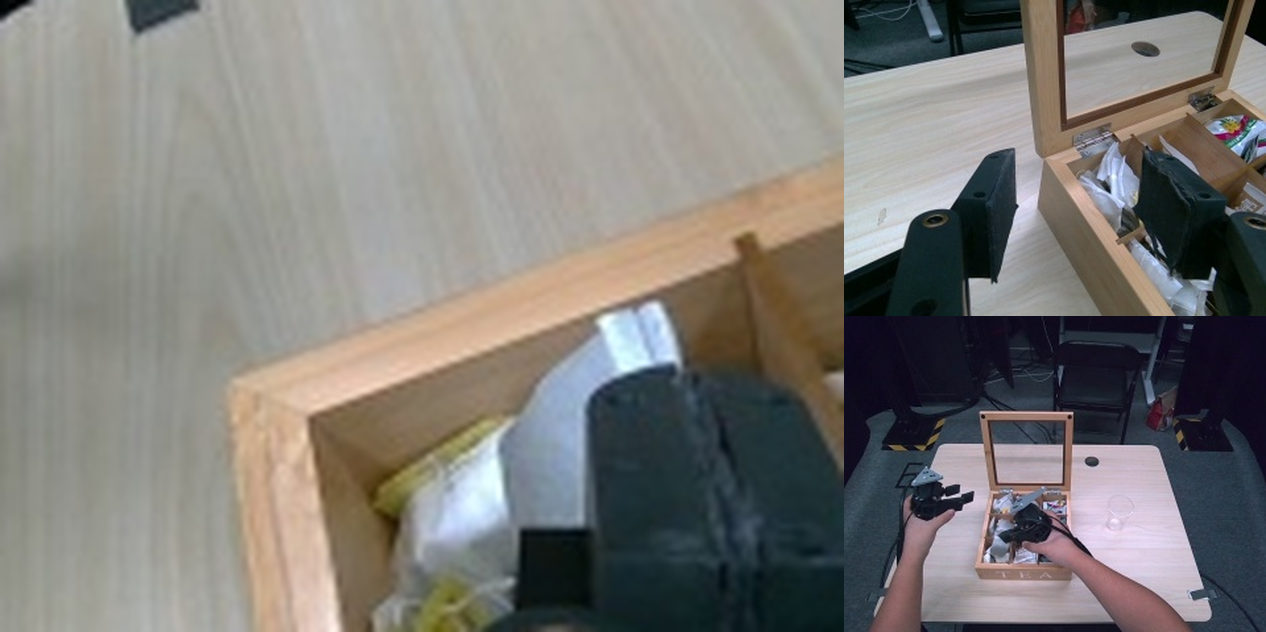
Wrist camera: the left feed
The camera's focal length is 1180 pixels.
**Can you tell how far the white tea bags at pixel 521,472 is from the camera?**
Somewhere near 165 millimetres.

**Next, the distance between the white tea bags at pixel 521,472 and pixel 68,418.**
About 158 millimetres, straight-line.

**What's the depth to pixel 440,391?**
It's roughly 175 millimetres from the lens.

